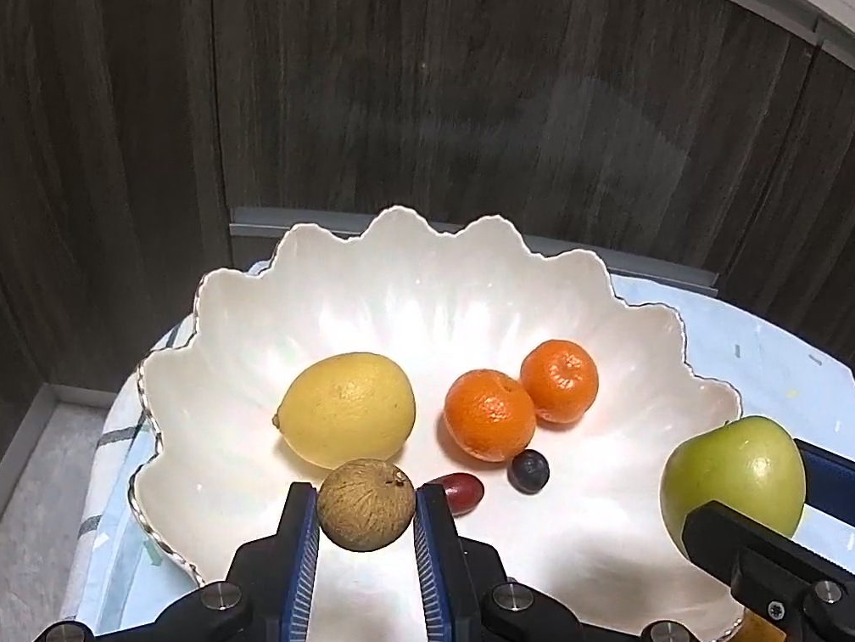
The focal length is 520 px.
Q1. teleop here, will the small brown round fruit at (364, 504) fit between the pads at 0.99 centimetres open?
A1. no

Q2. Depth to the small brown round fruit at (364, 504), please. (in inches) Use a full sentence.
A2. The range from the camera to the small brown round fruit at (364, 504) is 4.3 inches.

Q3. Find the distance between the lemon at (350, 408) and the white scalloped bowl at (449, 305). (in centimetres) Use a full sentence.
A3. The straight-line distance between the lemon at (350, 408) and the white scalloped bowl at (449, 305) is 12.2 centimetres.

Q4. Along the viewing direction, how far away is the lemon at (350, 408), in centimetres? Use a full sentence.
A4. The lemon at (350, 408) has a depth from the camera of 21.8 centimetres.

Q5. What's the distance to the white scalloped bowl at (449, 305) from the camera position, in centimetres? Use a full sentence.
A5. Relative to the camera, the white scalloped bowl at (449, 305) sits at a depth of 31.1 centimetres.

